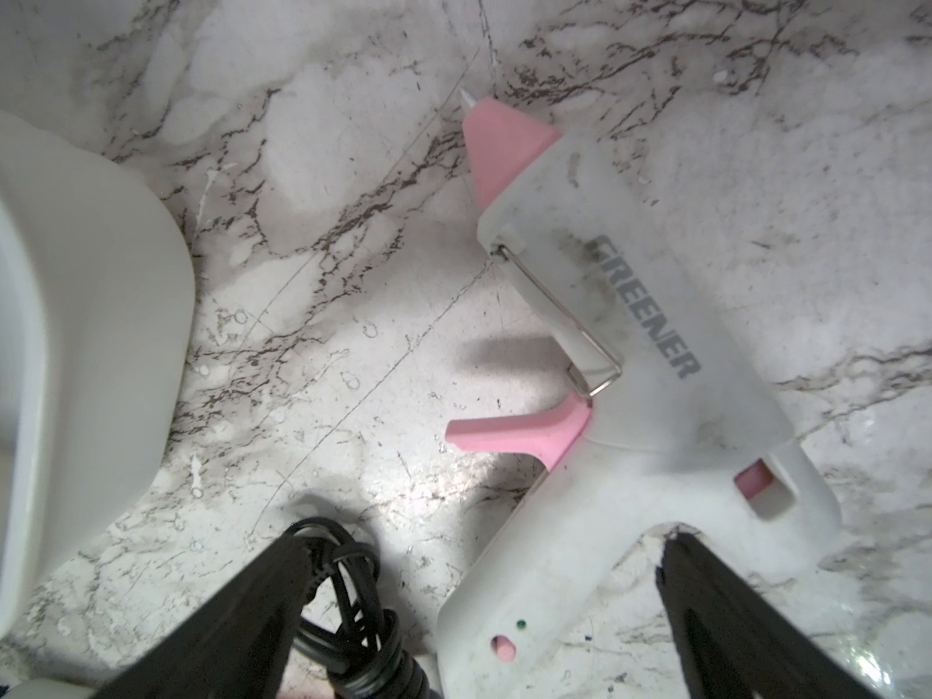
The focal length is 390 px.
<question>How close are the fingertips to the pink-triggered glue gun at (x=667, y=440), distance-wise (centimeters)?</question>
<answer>roughly 6 cm</answer>
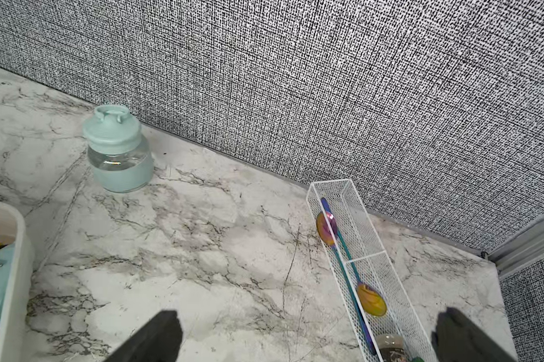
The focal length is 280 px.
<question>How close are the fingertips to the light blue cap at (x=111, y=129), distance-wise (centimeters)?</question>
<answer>roughly 40 cm</answer>
